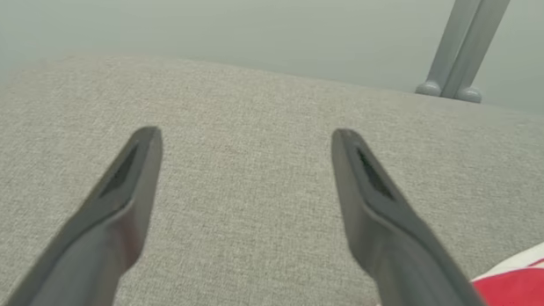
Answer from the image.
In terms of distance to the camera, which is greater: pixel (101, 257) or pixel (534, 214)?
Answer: Looks like pixel (534, 214).
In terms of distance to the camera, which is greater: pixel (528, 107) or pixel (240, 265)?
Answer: Looks like pixel (528, 107).
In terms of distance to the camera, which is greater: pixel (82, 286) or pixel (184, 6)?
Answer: Looks like pixel (184, 6).
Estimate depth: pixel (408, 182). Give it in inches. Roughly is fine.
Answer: About 13 in from the camera.
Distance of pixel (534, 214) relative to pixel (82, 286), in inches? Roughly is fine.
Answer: They're about 13 in apart.
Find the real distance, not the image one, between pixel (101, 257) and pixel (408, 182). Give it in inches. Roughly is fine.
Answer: That's roughly 11 in.
